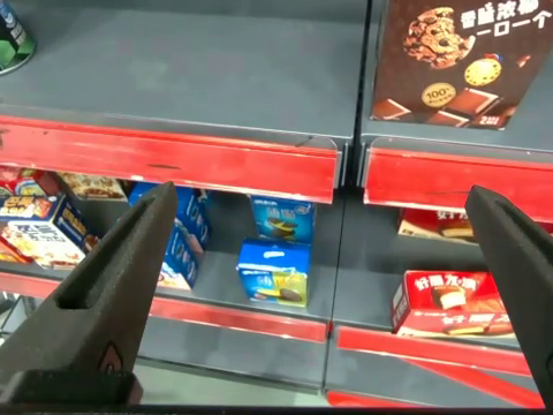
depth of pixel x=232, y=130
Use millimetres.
Maybe 289 millimetres.
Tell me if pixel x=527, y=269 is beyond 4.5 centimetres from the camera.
Yes.
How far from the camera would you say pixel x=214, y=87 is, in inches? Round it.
Roughly 12 inches from the viewpoint.
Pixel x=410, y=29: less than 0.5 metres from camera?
Yes.
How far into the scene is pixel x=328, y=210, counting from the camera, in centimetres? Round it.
Looks like 70 centimetres.
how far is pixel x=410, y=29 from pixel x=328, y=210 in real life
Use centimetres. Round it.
My estimate is 51 centimetres.
